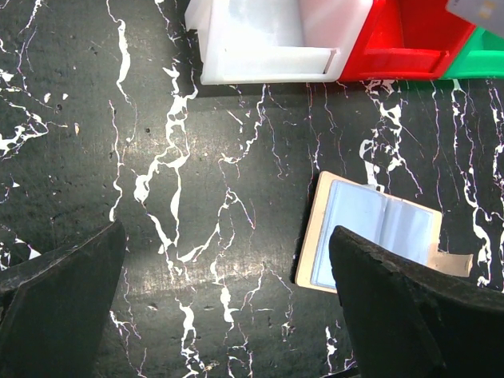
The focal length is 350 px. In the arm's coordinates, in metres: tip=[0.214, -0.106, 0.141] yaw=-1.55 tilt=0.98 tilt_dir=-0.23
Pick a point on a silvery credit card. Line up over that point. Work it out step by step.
Silvery credit card: at (501, 12)
Going straight down, the gripper lands at: (169, 221)
Offset right in the picture ~ 0.195 m
Offset up in the picture ~ 0.139 m
Picture right, in the arm's axes = (cos(yaw), sin(yaw)) = (cos(-1.55), sin(-1.55)) = (0.021, -1.000)
Picture up, in the arm's axes = (-sin(yaw), cos(yaw)) = (1.000, 0.021)
Move = offset right * picture right + offset up * picture up = 0.195 * (0.021, -1.000) + 0.139 * (1.000, 0.021) = (0.143, -0.192) m
Goal = tip + move = (0.214, -0.106) + (0.143, -0.192) = (0.357, -0.298) m
Length of the move = sqrt(0.143**2 + (-0.192)**2) = 0.239 m
Lined up to begin with (within 0.02 m)? 0.239 >= 0.02, so no
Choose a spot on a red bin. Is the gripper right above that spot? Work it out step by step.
Red bin: at (414, 36)
Going straight down, the gripper lands at: (169, 221)
Offset right in the picture ~ 0.239 m
Offset up in the picture ~ 0.182 m
Picture right, in the arm's axes = (cos(yaw), sin(yaw)) = (cos(-1.55), sin(-1.55)) = (0.021, -1.000)
Picture up, in the arm's axes = (-sin(yaw), cos(yaw)) = (1.000, 0.021)
Move = offset right * picture right + offset up * picture up = 0.239 * (0.021, -1.000) + 0.182 * (1.000, 0.021) = (0.187, -0.235) m
Goal = tip + move = (0.214, -0.106) + (0.187, -0.235) = (0.401, -0.341) m
Length of the move = sqrt(0.187**2 + (-0.235)**2) = 0.300 m
Lined up (within 0.02 m)? 0.300 >= 0.02, so no
